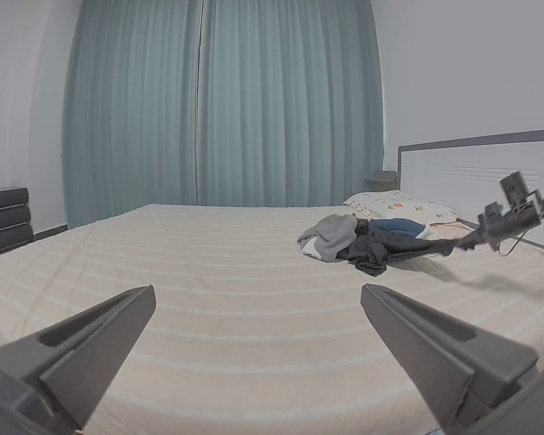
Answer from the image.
point column 394, row 53 depth estimate:
1.43 m
sensor-to-point column 446, row 243 distance:
0.52 m
sensor-to-point column 83, row 129 distance:
1.74 m
